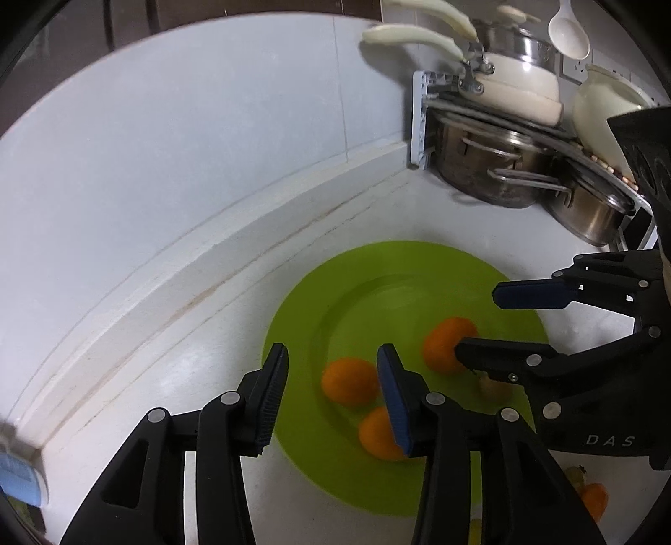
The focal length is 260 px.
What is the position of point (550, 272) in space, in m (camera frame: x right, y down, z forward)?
(0.251, -0.014, 0.219)

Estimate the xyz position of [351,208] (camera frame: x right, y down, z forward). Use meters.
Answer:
(0.023, -0.097, 0.319)

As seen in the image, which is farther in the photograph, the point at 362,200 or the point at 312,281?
the point at 362,200

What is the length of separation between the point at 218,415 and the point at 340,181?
29.4 cm

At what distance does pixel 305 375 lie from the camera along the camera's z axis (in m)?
0.168

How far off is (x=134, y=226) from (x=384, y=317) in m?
0.225

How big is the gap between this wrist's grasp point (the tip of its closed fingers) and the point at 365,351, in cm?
6.1

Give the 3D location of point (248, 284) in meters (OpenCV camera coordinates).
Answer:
(-0.085, 0.000, 0.249)

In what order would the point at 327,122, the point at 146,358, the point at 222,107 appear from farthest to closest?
the point at 327,122, the point at 146,358, the point at 222,107

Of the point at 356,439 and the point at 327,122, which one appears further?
the point at 327,122

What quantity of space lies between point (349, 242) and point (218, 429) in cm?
23.7

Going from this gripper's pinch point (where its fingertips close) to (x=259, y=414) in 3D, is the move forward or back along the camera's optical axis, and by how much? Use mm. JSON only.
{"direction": "back", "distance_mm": 56}

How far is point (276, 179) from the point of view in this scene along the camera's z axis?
0.834ft

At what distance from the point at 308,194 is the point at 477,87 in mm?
279

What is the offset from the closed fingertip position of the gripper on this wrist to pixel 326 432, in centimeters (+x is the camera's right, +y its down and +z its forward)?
(-0.4, 5.6, 1.0)

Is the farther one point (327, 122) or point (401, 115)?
point (401, 115)

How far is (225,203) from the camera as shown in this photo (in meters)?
0.226

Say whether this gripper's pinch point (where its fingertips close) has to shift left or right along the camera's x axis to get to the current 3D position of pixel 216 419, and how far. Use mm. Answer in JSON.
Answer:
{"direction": "left", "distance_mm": 35}

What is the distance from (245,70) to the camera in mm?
159

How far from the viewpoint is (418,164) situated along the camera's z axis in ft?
1.200

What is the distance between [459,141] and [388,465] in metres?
0.363

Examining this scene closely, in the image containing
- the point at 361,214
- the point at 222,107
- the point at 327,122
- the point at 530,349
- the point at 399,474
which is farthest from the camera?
the point at 361,214

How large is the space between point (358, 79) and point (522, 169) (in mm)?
239

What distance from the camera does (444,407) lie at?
7.0 cm

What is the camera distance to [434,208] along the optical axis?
0.308 metres

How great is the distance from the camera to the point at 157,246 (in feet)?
0.634

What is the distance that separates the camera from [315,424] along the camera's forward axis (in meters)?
0.143
